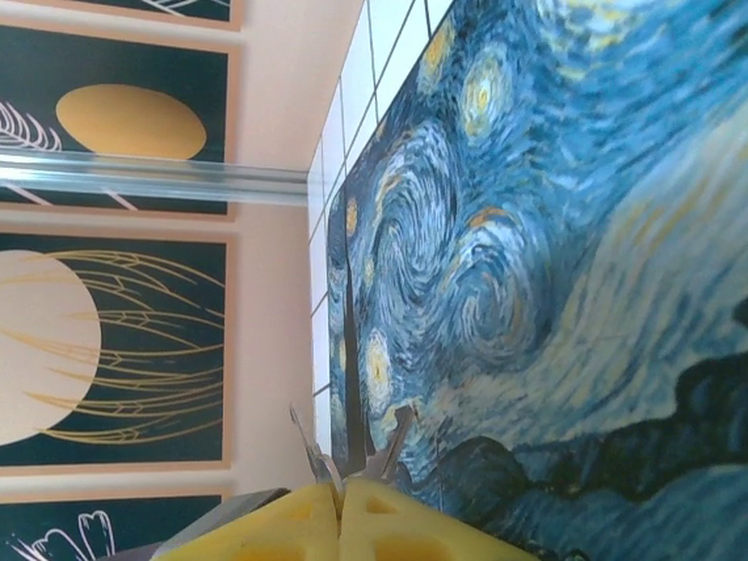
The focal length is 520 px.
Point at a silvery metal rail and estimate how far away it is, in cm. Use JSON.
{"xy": [58, 171], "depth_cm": 71.3}
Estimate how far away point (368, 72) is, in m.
0.423
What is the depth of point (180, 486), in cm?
65.5
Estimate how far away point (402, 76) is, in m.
0.339
